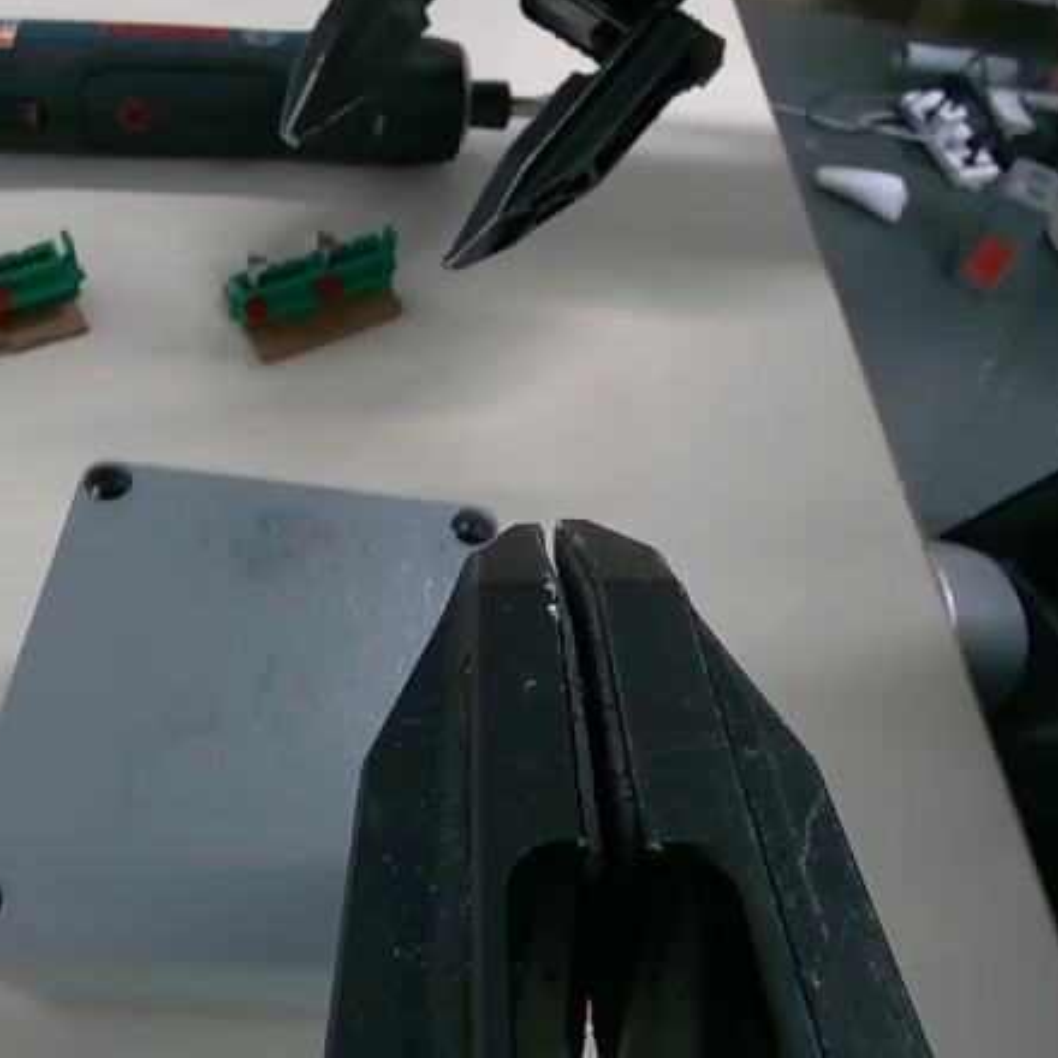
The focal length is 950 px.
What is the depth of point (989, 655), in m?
0.336
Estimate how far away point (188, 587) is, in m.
0.146
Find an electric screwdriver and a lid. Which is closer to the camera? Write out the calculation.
Electric screwdriver: pixel (150, 94), depth ≈ 26.4 cm
Lid: pixel (207, 724), depth ≈ 13.3 cm
Comparison: 13.3 < 26.4
Answer: lid
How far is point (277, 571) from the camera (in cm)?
15.0
